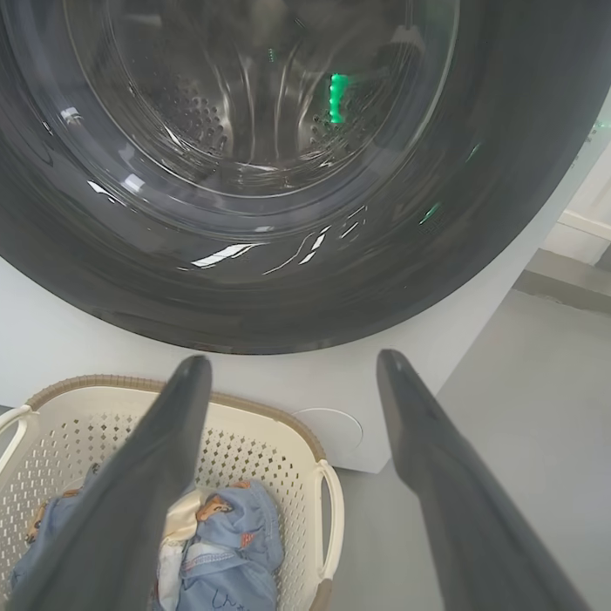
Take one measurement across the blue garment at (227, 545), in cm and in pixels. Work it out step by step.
Real size ≈ 9.6 cm
Edges: (189, 545), (281, 545)
Apparent size = 281 − 189 = 92 px
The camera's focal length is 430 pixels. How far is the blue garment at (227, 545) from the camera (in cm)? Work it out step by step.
Depth = focal length × real size ÷ apparent size = 430 × 9.6 ÷ 92 = 44.9 cm
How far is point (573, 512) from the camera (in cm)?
68.0
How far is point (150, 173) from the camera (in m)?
0.365
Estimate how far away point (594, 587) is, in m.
0.582
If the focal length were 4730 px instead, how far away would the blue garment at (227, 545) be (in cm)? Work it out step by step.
Depth = focal length × real size ÷ apparent size = 4730 × 9.6 ÷ 92 = 493.6 cm
